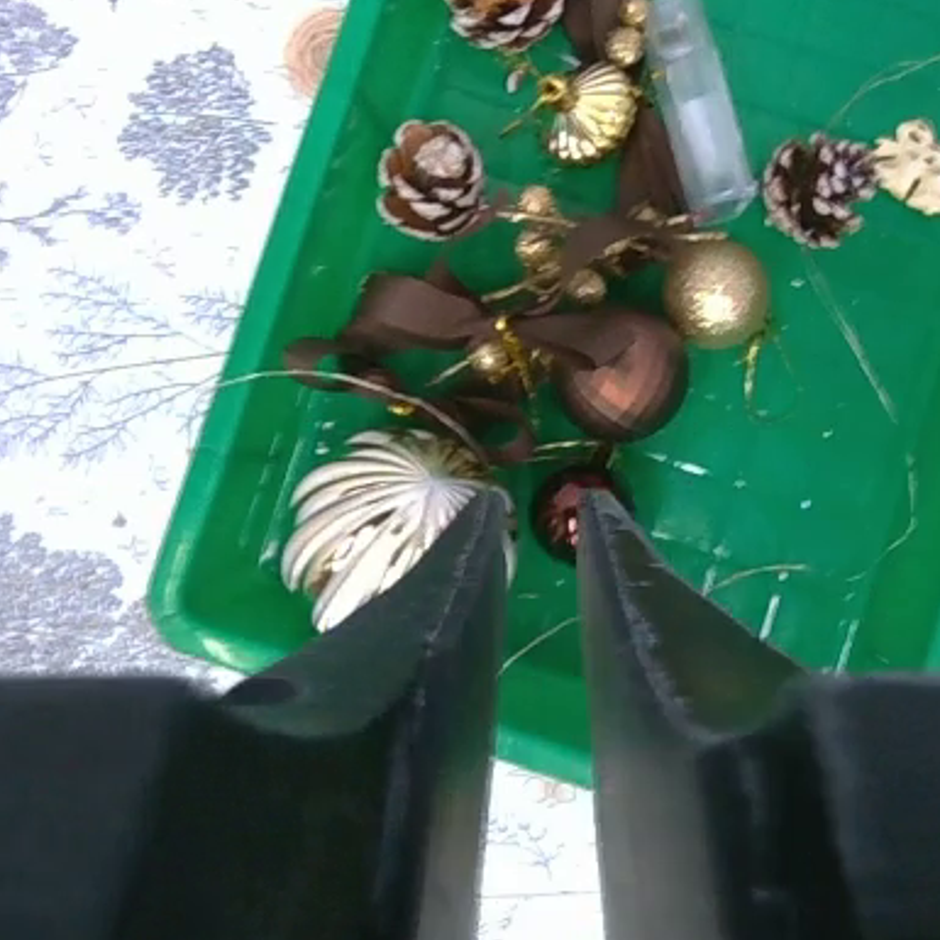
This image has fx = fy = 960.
claw tip to the glossy dark bauble at (x=555, y=506) distance: 176 millimeters.
the ribbed gold ball at (x=719, y=284) distance from fingertips: 192 millimeters.
